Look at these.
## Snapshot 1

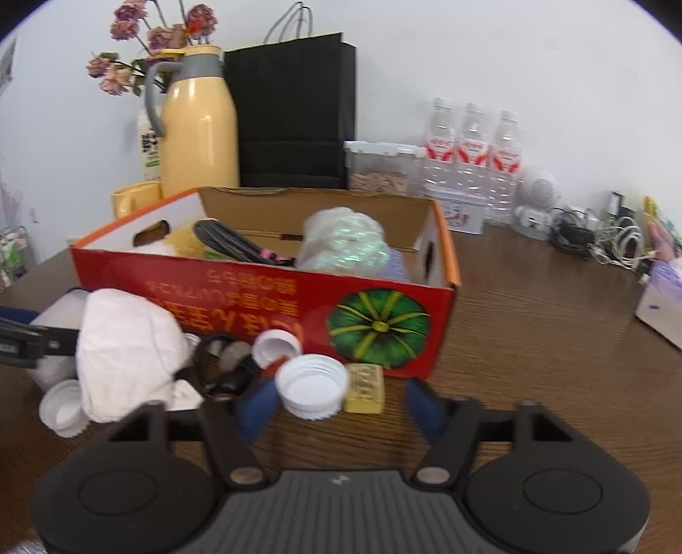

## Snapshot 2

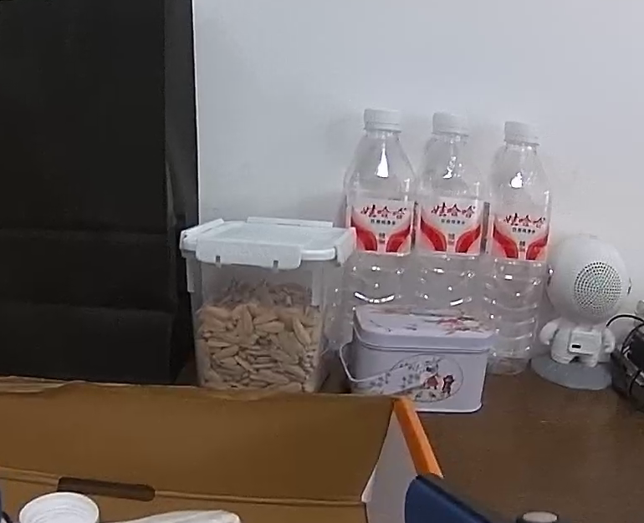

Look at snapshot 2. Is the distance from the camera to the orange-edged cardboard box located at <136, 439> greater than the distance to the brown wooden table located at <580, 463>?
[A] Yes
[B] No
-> [B]
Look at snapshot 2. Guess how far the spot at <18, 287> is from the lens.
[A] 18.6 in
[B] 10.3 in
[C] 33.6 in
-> [A]
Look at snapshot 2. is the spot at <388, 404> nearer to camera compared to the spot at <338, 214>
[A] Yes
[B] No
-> [A]
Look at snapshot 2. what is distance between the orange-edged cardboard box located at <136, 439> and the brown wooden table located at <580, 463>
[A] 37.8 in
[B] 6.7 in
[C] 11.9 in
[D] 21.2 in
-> [C]
